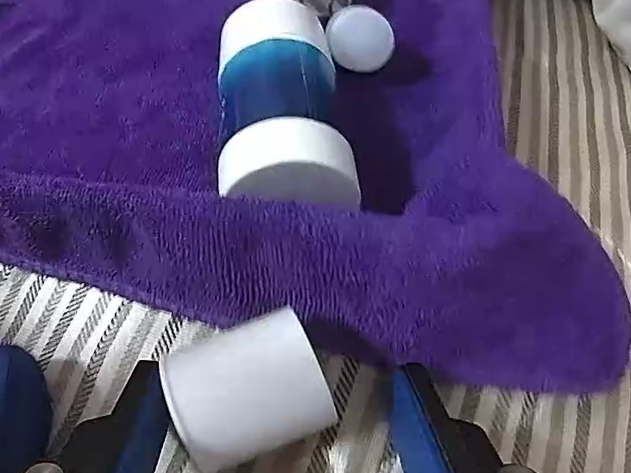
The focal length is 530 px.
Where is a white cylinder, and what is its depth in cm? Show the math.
Position in the image: (242, 393)
Endpoints: (173, 420), (318, 362)
Size in the image = √((318 - 173)² + (420 - 362)²) = 156 px
Real size ≈ 3.1 cm
Depth = focal length · real size / size in the image = 530 · 3.1 / 156 = 10.5 cm
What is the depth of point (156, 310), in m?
0.143
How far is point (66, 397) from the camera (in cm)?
13.1
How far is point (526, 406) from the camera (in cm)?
12.0
